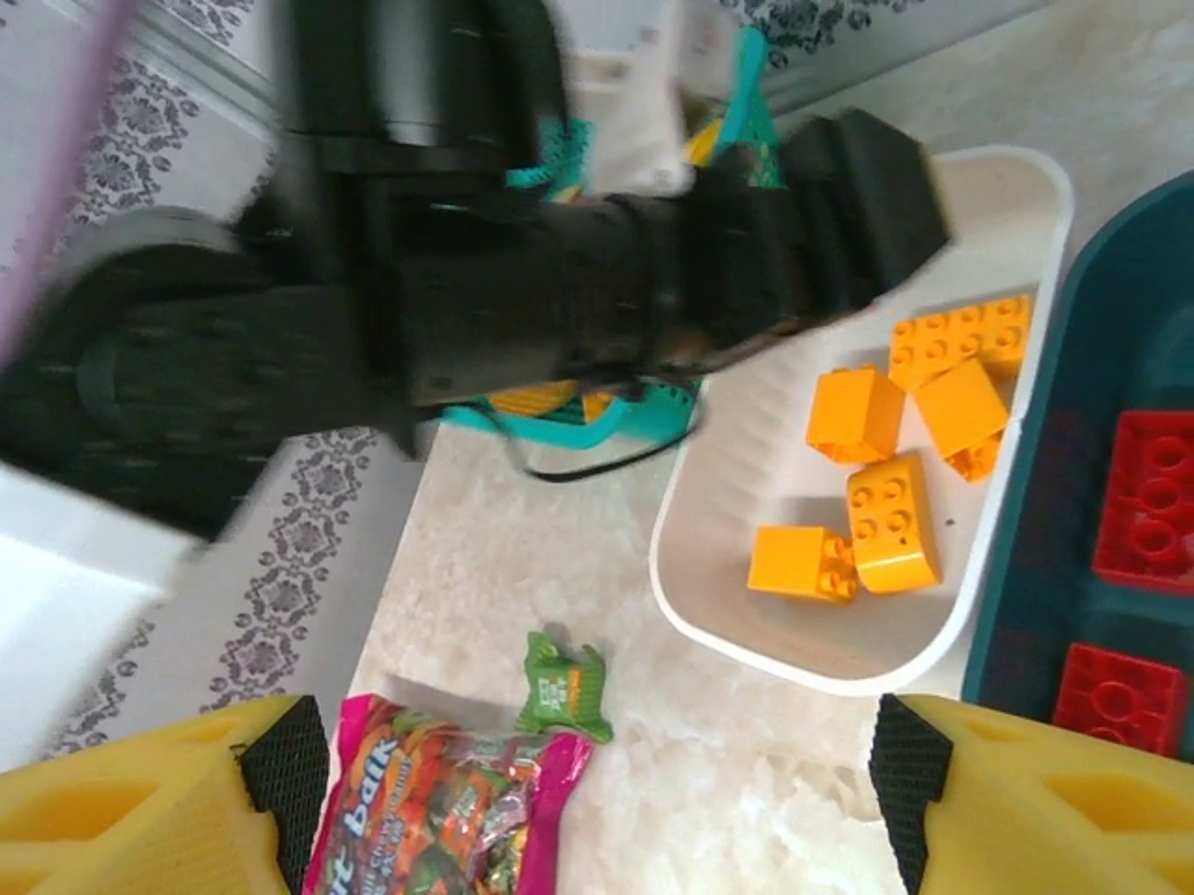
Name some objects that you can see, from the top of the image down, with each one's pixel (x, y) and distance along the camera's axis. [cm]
- white plastic tray: [1010, 209]; 33.2 cm
- dark teal plastic tray: [1122, 325]; 29.2 cm
- orange toy block: [922, 349]; 35.5 cm
- orange toy block: [963, 413]; 31.8 cm
- orange toy block: [857, 414]; 35.5 cm
- red toy block: [1146, 534]; 26.1 cm
- orange toy block: [894, 549]; 32.9 cm
- orange toy block: [786, 560]; 35.4 cm
- small green toy: [564, 692]; 44.8 cm
- red toy block: [1110, 696]; 25.1 cm

